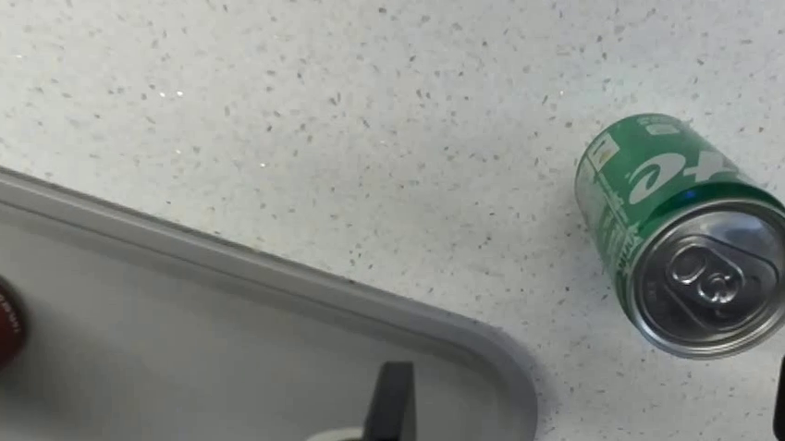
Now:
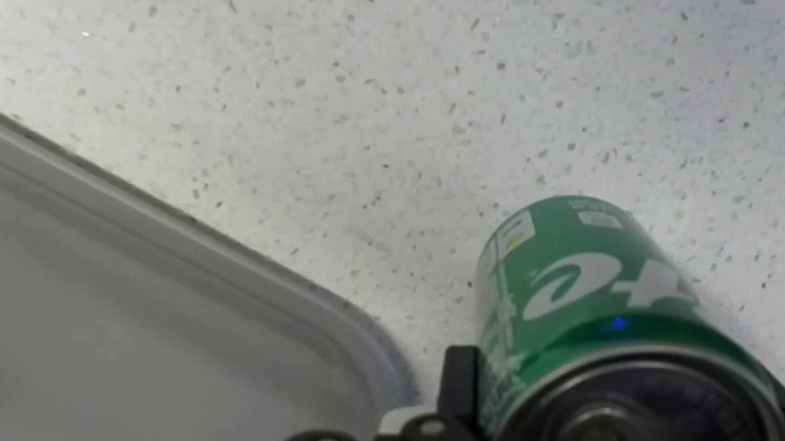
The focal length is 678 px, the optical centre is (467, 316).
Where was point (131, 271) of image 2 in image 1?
[312, 335]
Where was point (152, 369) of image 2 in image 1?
[334, 405]
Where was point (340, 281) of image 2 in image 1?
[466, 311]
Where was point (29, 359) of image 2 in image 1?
[242, 414]
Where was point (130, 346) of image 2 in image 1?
[316, 390]
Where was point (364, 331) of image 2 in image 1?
[492, 345]
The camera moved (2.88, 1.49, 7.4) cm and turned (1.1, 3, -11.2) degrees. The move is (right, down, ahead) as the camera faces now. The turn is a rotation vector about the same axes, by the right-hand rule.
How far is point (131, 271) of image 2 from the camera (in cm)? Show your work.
Same point in image 1: (312, 335)
Lens distortion: small
With the camera's turn undone = (312, 335) rotated by (-1.1, -3, 11.2) degrees = (272, 314)
Parallax in x = 272 − 131 = 141 px
Pixels from centre = 272 − 467 = -195 px
Depth = (focal length × move right − pixels from centre × move ahead) ÷ parallax = (678 × 2.88 − (-195) × 7.4) ÷ 141 = (1952.64 − (-1443)) ÷ 141 = 3395.64 ÷ 141 = 24.1 cm
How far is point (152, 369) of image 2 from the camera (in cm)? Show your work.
Same point in image 1: (334, 405)
Lens distortion: small
With the camera's turn undone = (334, 405) rotated by (-1.1, -3, 11.2) degrees = (280, 388)
Parallax in x = 280 − 152 = 128 px
Pixels from centre = 280 − 467 = -187 px
Depth = (focal length × move right − pixels from centre × move ahead) ÷ parallax = (678 × 2.88 − (-187) × 7.4) ÷ 128 = (1952.64 − (-1383.8)) ÷ 128 = 3336.44 ÷ 128 = 26.1 cm
